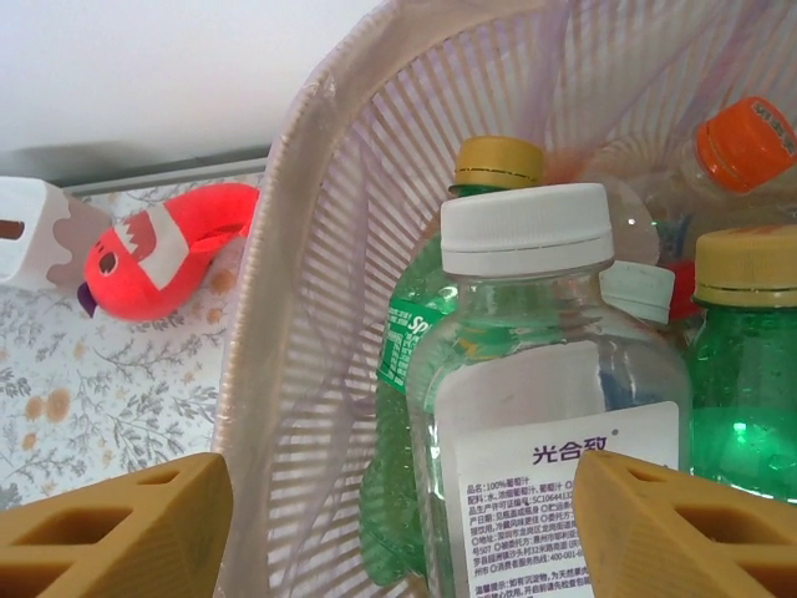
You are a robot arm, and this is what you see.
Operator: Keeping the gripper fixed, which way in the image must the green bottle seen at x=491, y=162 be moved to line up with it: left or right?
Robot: Left.
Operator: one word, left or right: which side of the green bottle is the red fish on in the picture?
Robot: Left.
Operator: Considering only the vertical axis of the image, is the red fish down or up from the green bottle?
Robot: Down.
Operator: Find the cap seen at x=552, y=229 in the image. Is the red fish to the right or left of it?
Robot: Left.
